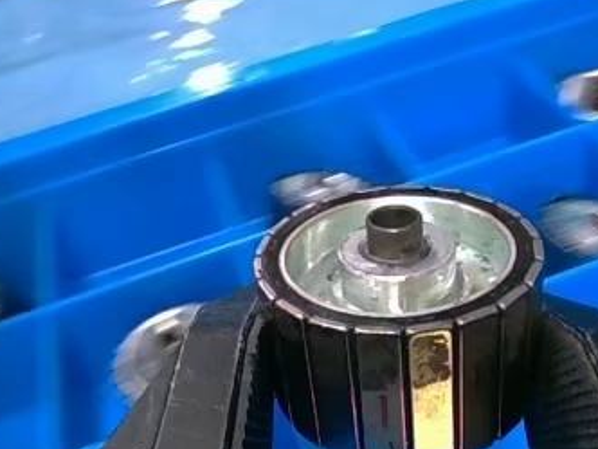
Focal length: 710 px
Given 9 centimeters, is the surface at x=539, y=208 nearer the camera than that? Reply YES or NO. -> NO
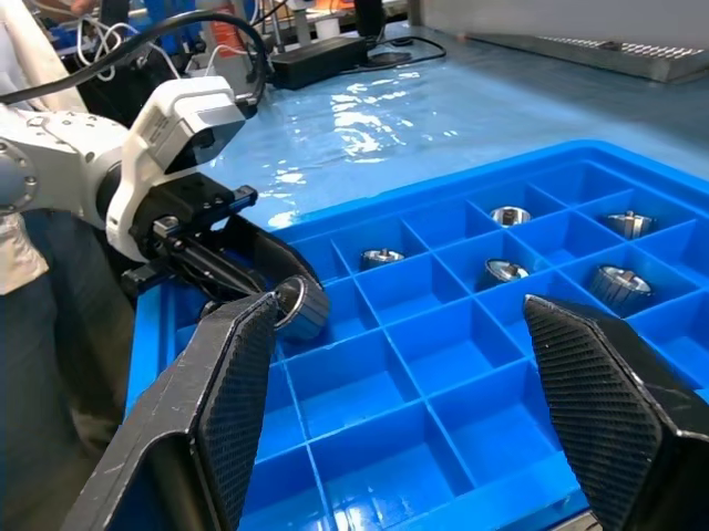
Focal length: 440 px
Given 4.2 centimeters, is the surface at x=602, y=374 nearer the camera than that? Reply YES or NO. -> NO
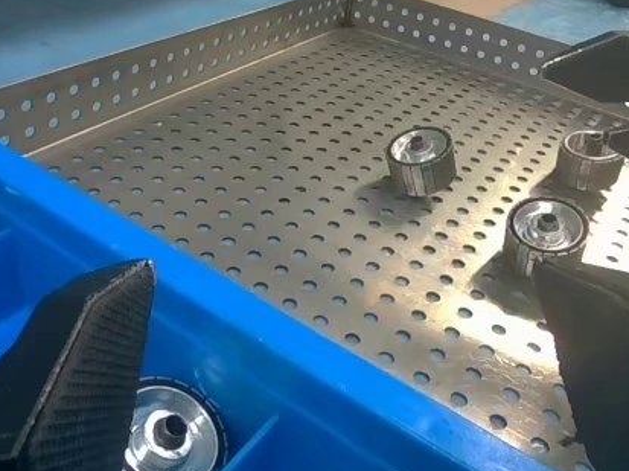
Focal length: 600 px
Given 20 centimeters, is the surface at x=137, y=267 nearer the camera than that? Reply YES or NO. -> YES
